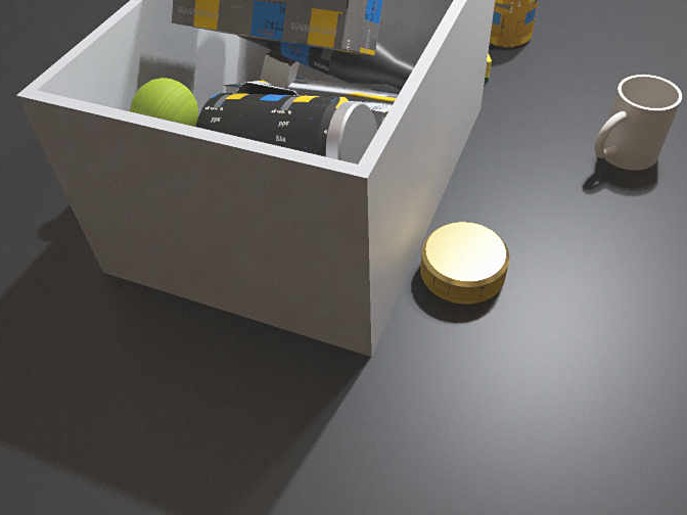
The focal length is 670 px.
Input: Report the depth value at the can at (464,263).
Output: Approx. 63.9 centimeters
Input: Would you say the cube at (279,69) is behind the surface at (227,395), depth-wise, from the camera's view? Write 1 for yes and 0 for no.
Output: 1
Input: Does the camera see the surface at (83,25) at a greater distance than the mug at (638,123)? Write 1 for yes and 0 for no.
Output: 1
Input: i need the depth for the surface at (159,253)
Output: Approx. 62.7 centimeters
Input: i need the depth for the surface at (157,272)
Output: Approx. 65.4 centimeters
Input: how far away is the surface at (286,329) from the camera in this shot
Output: Approx. 63.9 centimeters
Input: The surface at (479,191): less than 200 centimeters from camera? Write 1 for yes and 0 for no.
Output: 1
